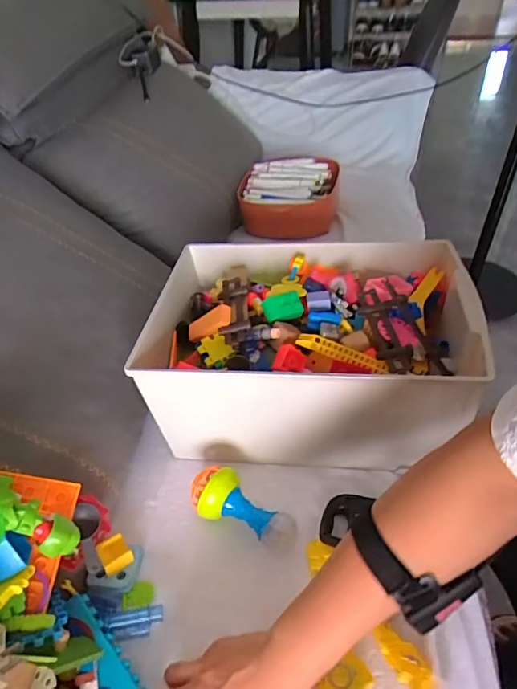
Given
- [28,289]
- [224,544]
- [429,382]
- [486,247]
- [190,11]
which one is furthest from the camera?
[190,11]

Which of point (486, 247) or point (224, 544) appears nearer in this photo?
point (224, 544)

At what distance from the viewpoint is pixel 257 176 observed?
3.808 ft

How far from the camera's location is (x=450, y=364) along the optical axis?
0.626m

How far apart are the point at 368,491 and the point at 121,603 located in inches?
12.09

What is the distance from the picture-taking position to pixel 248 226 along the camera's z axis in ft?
3.719

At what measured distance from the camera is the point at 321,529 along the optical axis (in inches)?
21.39

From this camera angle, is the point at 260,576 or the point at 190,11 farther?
the point at 190,11

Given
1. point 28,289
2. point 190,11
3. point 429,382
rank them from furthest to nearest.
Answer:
point 190,11 > point 28,289 > point 429,382

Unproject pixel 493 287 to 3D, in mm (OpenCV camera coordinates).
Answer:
(756, -185, 1558)

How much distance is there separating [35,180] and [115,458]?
514 mm

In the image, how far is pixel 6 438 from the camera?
52.1 centimetres

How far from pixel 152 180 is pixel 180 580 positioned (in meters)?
0.784

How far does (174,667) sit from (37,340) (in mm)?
390

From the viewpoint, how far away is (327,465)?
633 mm

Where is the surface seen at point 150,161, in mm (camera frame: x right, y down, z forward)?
(-225, -383, 1011)

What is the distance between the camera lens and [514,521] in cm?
33.7

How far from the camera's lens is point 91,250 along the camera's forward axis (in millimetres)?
759

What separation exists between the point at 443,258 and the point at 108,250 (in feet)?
1.718

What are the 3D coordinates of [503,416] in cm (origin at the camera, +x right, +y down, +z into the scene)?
(16.5, 4.8, 32.5)

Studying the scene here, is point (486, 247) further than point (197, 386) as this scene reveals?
Yes

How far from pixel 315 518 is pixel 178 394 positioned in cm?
21.6

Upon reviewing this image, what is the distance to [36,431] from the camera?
1.774 feet
